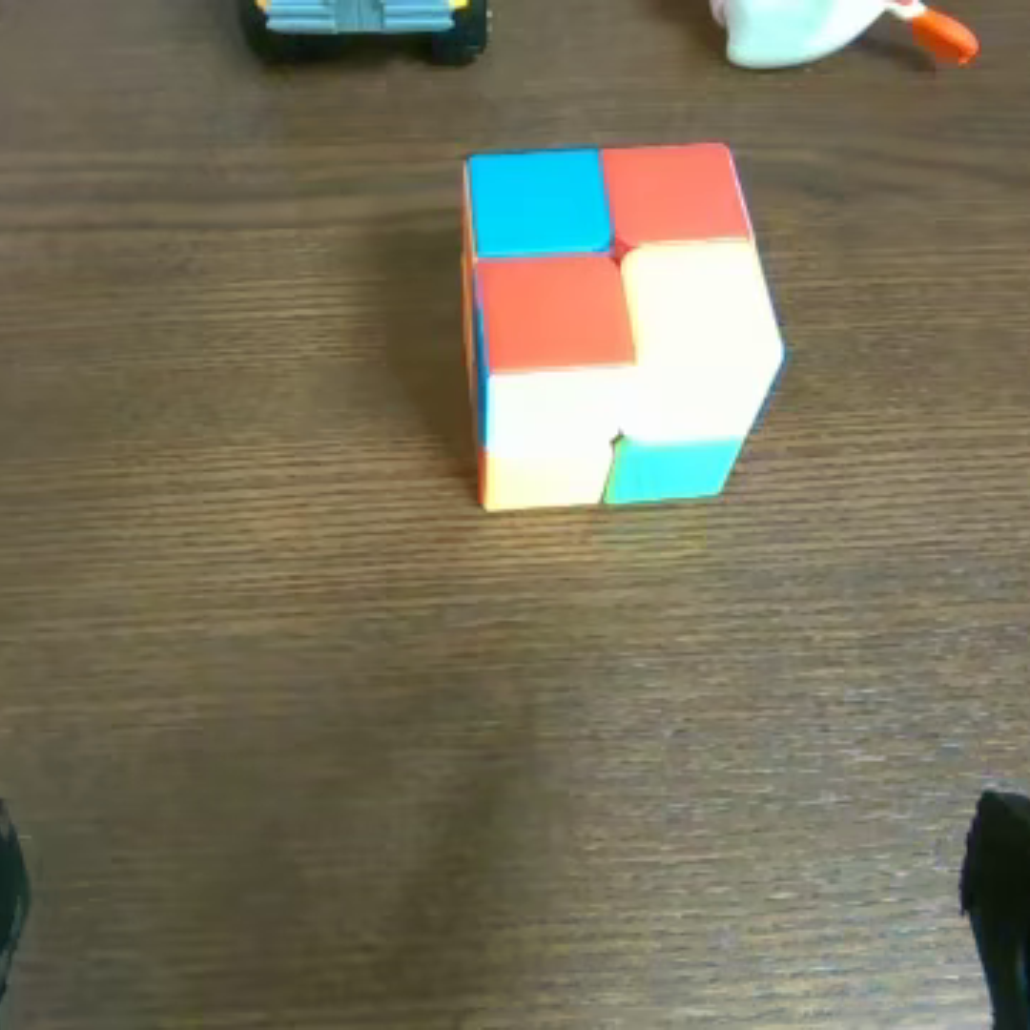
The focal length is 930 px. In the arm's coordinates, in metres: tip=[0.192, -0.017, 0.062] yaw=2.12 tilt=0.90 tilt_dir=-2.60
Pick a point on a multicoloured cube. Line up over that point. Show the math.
Multicoloured cube: at (622, 316)
Going straight down, the gripper lands at: (464, 906)
Offset right in the picture ~ 0.025 m
Offset up in the picture ~ 0.088 m
Picture right, in the arm's axes = (cos(yaw), sin(yaw)) = (cos(2.12), sin(2.12)) = (-0.522, 0.853)
Picture up, in the arm's axes = (-sin(yaw), cos(yaw)) = (-0.853, -0.522)
Move = offset right * picture right + offset up * picture up = 0.025 * (-0.522, 0.853) + 0.088 * (-0.853, -0.522) = (-0.088, -0.025) m
New position = tip + move = (0.192, -0.017) + (-0.088, -0.025) = (0.104, -0.042) m
Length of the move = sqrt((-0.088)**2 + (-0.025)**2) = 0.091 m
Already lined up (within 0.02 m)? 0.091 >= 0.02, so no
